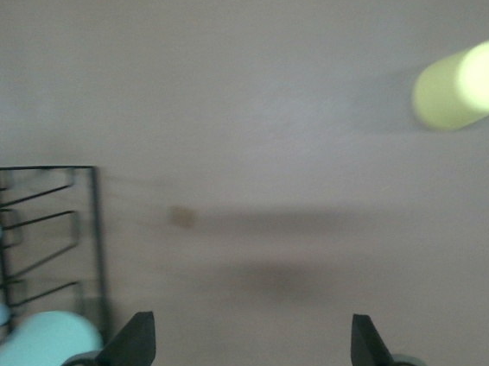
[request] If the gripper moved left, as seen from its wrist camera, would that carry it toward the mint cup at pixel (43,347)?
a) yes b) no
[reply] a) yes
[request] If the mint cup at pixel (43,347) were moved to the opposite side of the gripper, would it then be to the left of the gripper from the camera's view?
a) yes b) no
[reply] b) no
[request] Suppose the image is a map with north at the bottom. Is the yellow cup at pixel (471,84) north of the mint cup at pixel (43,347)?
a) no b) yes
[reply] a) no
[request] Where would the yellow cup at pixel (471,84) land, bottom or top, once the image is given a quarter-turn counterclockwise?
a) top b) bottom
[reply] a) top
